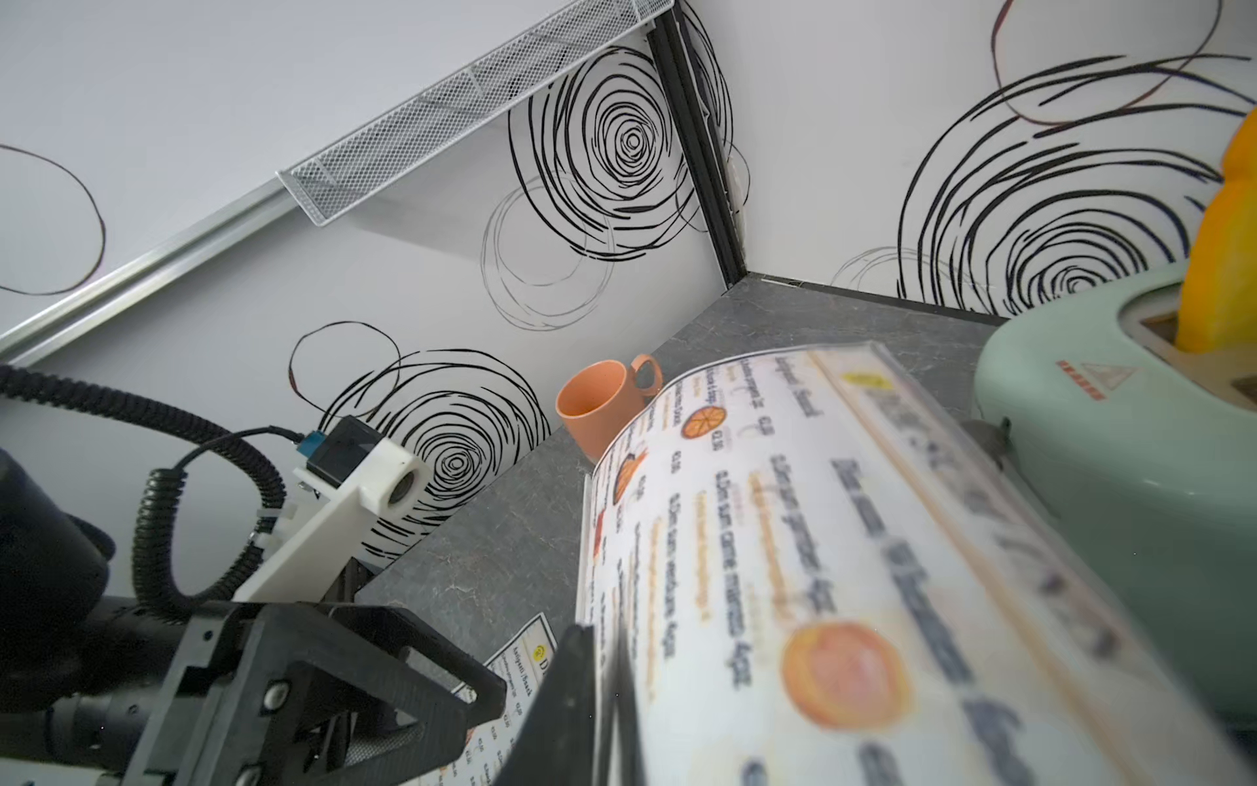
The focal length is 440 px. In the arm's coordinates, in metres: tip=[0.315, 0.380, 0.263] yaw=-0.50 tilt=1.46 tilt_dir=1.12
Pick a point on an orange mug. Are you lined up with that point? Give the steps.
Orange mug: at (600, 416)
Going straight down, the gripper lands at: (619, 642)
Gap right in the image ≈ -0.091 m
Gap up in the image ≈ 0.317 m
Image right, in the arm's axes = (cos(yaw), sin(yaw)) = (cos(-0.50), sin(-0.50)) = (0.878, -0.479)
Image up, in the arm's axes = (-sin(yaw), cos(yaw)) = (0.479, 0.878)
Move = gap right × image right + gap up × image up = -0.091 × (0.878, -0.479) + 0.317 × (0.479, 0.878) = (0.072, 0.322) m
New position = tip + move = (0.315, 0.380) + (0.072, 0.322) = (0.387, 0.702) m
Distance to move = √(0.072² + 0.322²) = 0.330 m
Lined up (within 0.02 m)? 0.330 ≥ 0.02, so no
